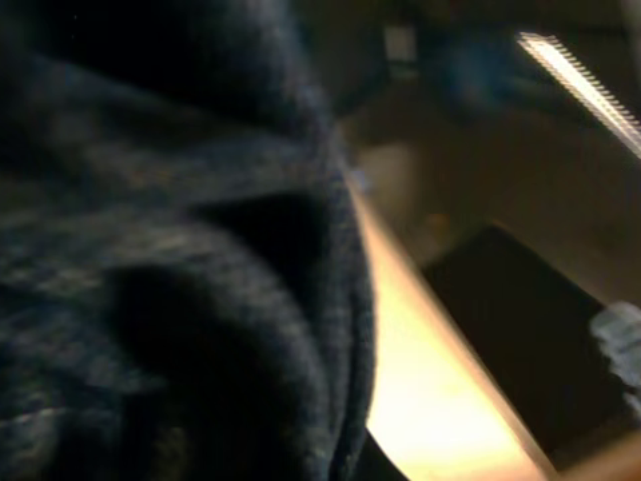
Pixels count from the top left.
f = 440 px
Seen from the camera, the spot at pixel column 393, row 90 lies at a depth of 2.3 meters.
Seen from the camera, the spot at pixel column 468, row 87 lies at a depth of 2.3 meters.
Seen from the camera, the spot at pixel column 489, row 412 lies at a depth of 0.9 meters.
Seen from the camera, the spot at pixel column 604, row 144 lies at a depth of 2.1 meters.
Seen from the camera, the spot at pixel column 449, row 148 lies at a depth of 2.4 meters.
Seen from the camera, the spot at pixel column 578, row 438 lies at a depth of 1.1 meters.
